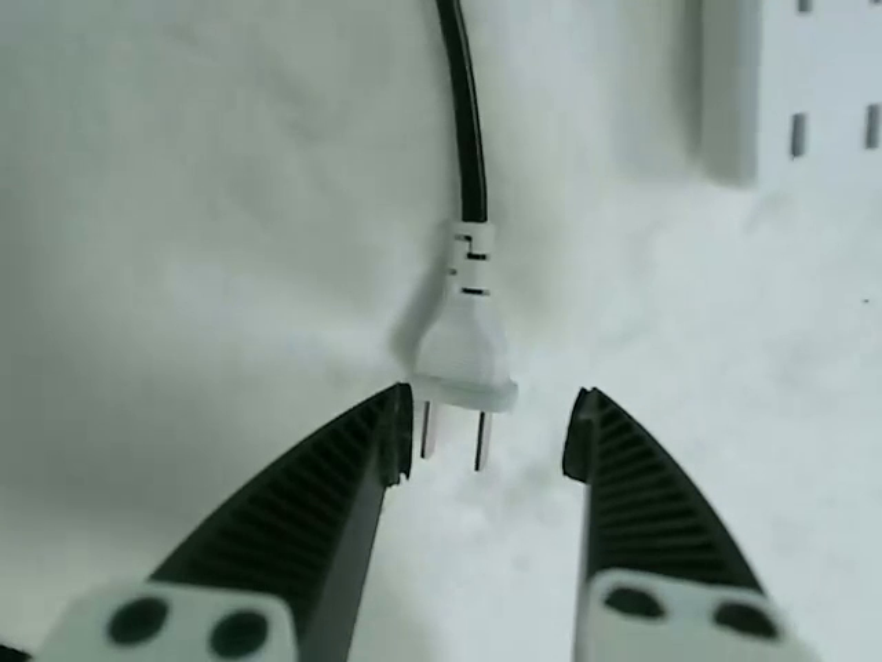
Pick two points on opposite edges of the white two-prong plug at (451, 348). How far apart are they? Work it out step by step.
Physical span ≈ 2.0 cm
Edges: (416, 354), (505, 340)
Span in the image = sqrt((505 - 416)^2 + (354 - 340)^2) = 90 px
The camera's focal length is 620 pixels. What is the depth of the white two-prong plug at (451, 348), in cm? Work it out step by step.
Distance from the camera = focal length * physical span / span in the image = 620 * 2.0 / 90 = 13.8 cm
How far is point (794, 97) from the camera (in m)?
0.104
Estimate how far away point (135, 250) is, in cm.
13.8
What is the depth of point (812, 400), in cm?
14.5
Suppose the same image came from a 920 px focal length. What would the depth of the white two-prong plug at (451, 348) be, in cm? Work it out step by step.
Distance from the camera = focal length * physical span / span in the image = 920 * 2.0 / 90 = 20.4 cm
